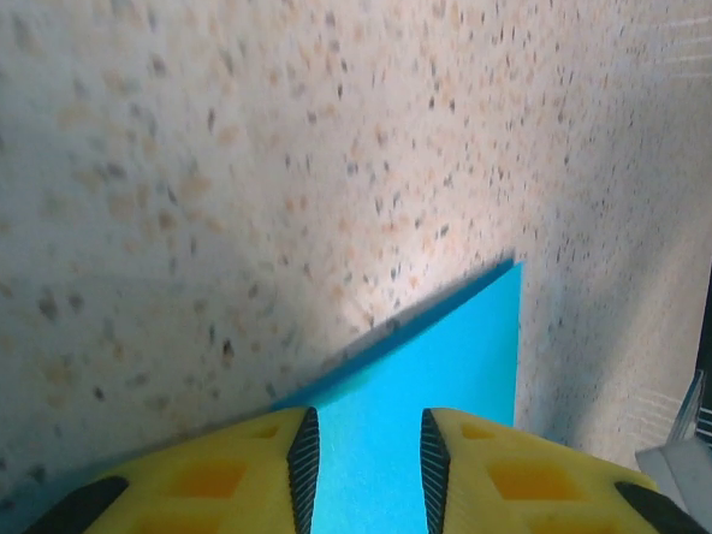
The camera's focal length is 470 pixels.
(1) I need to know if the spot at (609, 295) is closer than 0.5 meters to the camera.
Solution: yes
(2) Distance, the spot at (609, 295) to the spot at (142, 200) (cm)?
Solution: approx 23.8 centimeters
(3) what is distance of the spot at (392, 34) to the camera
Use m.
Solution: I'd estimate 0.095 meters.
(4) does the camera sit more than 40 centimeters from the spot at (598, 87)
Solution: no
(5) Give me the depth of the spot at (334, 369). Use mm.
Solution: Maybe 102 millimeters.
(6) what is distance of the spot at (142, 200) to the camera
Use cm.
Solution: Around 6.7 centimeters.
